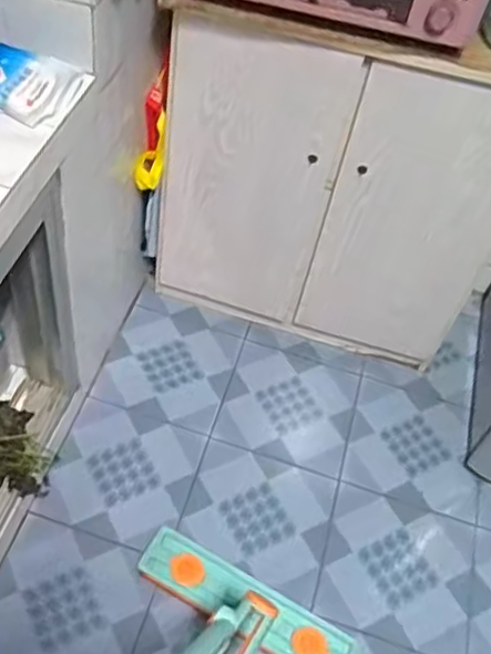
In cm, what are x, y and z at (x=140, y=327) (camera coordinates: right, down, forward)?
(-25.6, -0.1, 168.0)

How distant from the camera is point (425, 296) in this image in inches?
62.38

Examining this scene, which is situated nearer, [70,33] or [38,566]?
[70,33]

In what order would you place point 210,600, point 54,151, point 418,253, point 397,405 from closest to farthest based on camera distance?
point 54,151 → point 210,600 → point 418,253 → point 397,405

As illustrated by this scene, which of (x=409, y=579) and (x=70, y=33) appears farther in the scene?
(x=409, y=579)

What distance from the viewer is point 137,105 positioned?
1402 mm

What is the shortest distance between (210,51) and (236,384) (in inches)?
28.99

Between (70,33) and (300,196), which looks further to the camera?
(300,196)

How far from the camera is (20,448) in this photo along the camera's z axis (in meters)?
1.329

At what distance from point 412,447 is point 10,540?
34.56 inches

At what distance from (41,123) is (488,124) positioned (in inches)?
29.78

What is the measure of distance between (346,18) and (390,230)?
469 millimetres

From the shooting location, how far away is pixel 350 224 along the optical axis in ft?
4.861

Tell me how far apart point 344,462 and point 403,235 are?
50.4 cm

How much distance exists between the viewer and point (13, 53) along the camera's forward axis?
105.0 centimetres

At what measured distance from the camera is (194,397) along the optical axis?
1589 mm

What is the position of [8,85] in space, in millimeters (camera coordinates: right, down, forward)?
(-354, -360, 1016)

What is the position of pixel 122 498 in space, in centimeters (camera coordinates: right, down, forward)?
(-25.4, 35.2, 143.4)

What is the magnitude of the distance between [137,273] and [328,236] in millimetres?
491

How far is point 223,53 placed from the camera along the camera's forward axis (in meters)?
1.245

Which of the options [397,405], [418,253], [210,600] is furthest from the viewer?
[397,405]

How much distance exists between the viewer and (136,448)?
1.502m

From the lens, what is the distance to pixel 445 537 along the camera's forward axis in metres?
1.480
